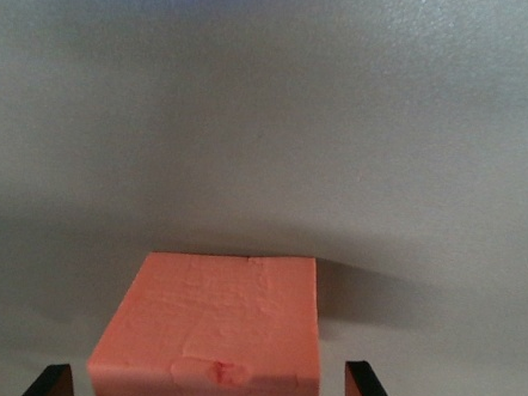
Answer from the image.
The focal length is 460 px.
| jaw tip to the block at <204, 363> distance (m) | 0.045 |
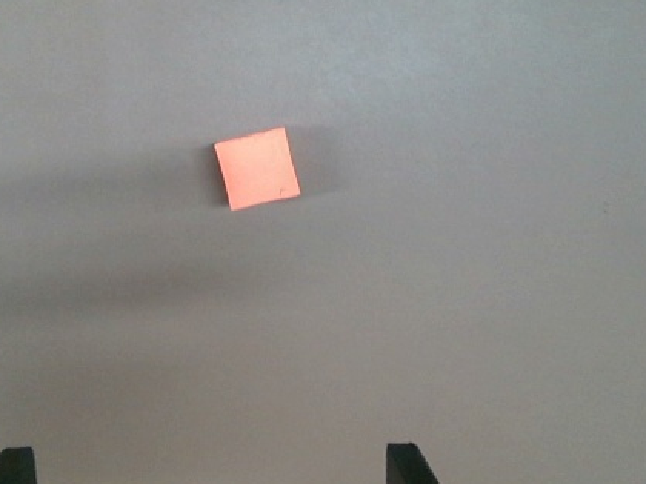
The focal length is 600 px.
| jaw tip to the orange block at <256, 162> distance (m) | 0.376 |
